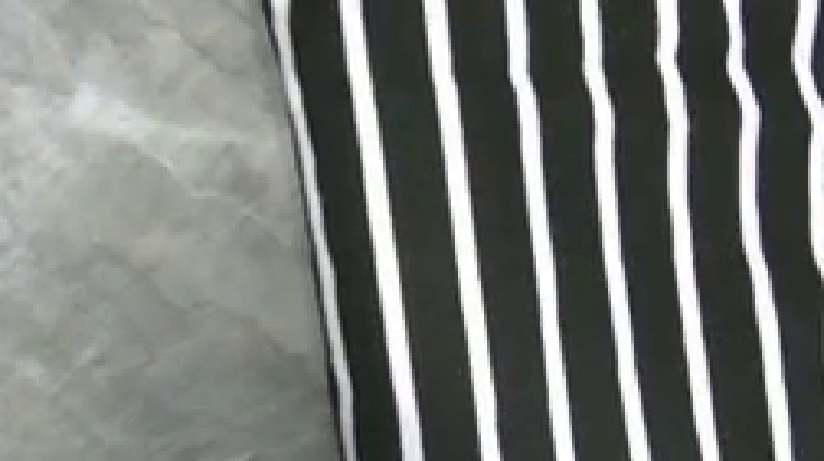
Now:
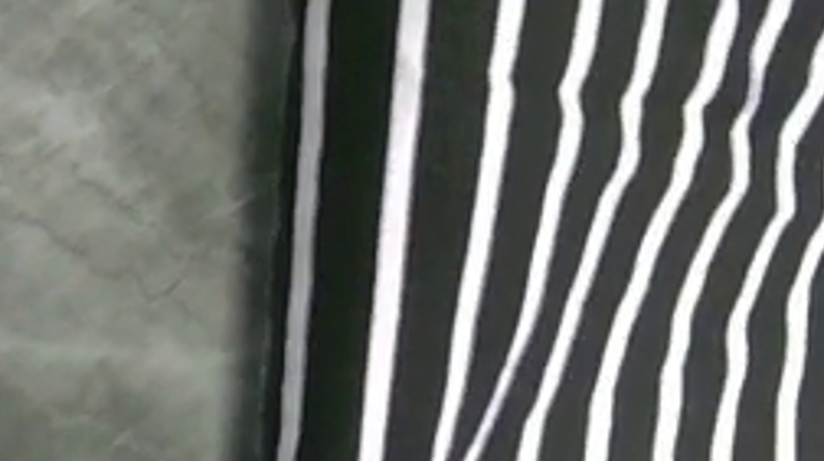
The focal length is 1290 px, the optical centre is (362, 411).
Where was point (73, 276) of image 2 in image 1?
[201, 72]
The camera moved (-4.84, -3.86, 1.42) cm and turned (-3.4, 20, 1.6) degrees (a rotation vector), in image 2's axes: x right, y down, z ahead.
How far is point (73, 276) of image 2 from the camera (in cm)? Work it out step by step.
In image 1: (201, 72)
Lens distortion: small
Without the rotation = (201, 72) rotated by (3.4, -20, -1.6) degrees = (-320, -45)
Parallax in x = -320 − 73 = -393 px
Pixels from centre = -320 − 362 = -682 px
Depth = (focal length × move right − pixels from centre × move ahead) / parallax = (1290 × (-4.84) − (-682) × 1.42) / (-393) = (-6243.6 − (-968.44)) / (-393) = -5275.16 / (-393) = 13.4 cm
